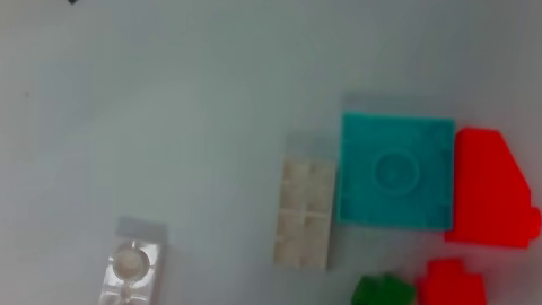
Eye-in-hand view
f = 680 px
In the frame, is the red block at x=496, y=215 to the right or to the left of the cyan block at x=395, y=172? Right.
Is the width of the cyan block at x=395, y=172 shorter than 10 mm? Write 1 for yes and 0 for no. 0
